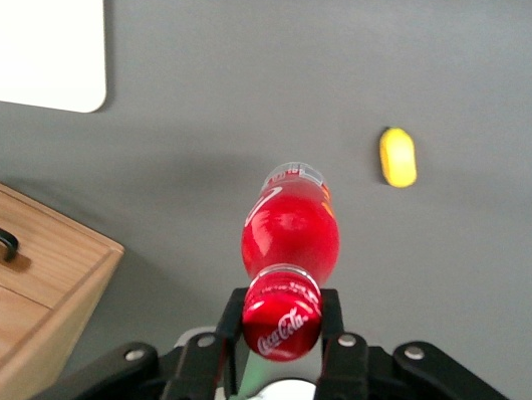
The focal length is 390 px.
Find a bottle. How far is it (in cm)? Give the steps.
Pixel: (290, 233)
Edge pixels: (243, 261), (335, 261)
Size in the image = 335 - 243 = 92 px
Physical size ≈ 4.6 cm
Depth = focal length × physical size / size in the image = 390 × 4.6 / 92 = 19.5 cm
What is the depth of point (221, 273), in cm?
63.9
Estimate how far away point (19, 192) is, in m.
0.585
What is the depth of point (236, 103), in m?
0.542
